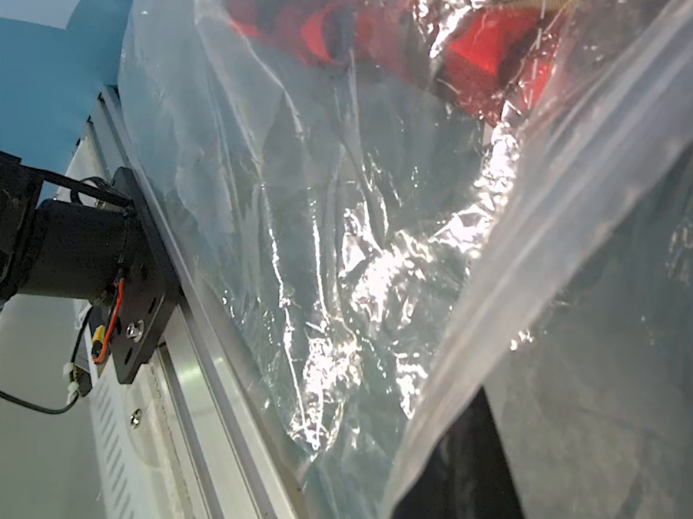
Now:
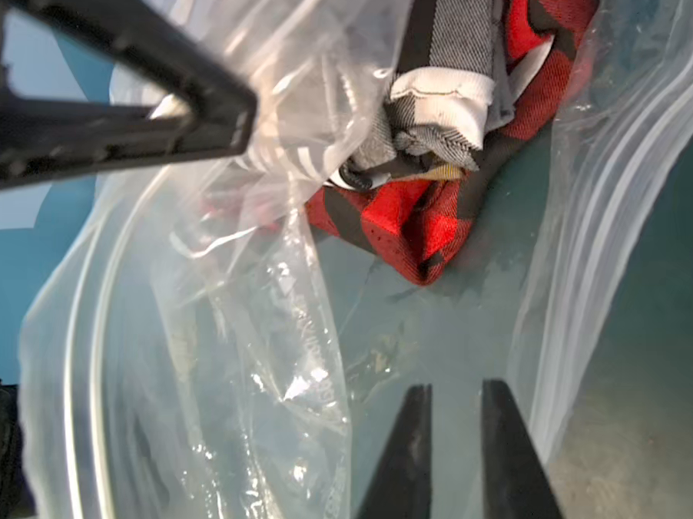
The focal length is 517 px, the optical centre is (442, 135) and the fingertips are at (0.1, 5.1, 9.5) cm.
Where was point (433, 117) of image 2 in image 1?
out of view
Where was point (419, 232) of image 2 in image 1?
[519, 74]
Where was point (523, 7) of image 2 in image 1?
out of view
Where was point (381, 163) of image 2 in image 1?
out of view
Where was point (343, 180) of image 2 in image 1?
out of view
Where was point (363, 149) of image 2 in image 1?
out of view
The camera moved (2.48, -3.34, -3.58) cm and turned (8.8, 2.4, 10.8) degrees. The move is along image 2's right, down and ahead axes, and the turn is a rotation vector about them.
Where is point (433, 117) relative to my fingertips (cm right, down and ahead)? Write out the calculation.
In image 1: out of view, so can't triangulate
Estimated depth ≈ 18.5 cm
Right of the camera = (x − centre x) × depth / focal length = (433 − 442) × 18.5 / 517 = -0.3 cm
Down from the camera = (y − centre y) × depth / focal length = (117 − 135) × 18.5 / 517 = -0.6 cm
Offset = (right, down, depth) − fingertips = (-0.3, -0.6, 18.5) − (0.1, 5.1, 9.5) = (-0.4, -5.7, 9.0) cm
Would closing now pinch that exact spot? no
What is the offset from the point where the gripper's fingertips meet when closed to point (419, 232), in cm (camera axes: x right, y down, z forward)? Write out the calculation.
In image 1: (519, 74)
Lens distortion: small, but non-square pixels can throw off triangulation
Estimated depth ≈ 22.5 cm
Right of the camera ≈ -1.0 cm
Down from the camera ≈ 3.9 cm
Offset = (right, down, depth) − fingertips = (-1.0, 3.9, 22.5) − (0.1, 5.1, 9.5) = (-1.1, -1.2, 13.0) cm
Would closing now pinch that exact spot? no
